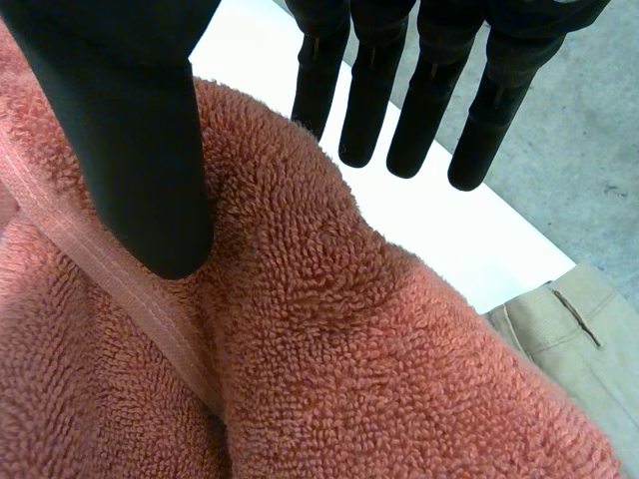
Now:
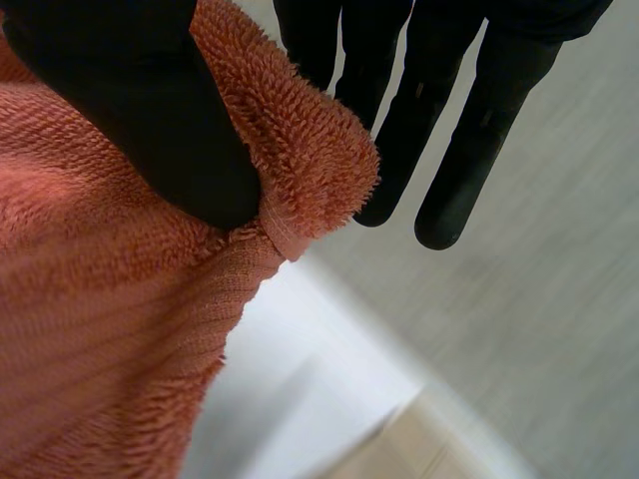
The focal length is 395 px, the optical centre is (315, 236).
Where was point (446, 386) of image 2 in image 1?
[597, 266]
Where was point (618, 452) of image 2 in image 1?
out of view
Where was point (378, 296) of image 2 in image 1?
[529, 184]
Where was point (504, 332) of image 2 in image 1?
out of view
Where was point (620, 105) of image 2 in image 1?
out of view
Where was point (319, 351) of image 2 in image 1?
[482, 229]
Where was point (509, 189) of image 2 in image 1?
out of view
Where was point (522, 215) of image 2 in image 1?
out of view
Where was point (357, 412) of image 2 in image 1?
[520, 276]
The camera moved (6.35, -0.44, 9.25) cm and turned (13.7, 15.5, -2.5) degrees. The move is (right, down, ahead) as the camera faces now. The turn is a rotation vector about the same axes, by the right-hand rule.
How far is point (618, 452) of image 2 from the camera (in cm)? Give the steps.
Same point in image 1: out of view, so can't triangulate
Depth by eye ~ 48.9 cm
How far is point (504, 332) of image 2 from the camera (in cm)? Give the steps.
Same point in image 1: out of view, so can't triangulate
Depth by eye ~ 51.6 cm
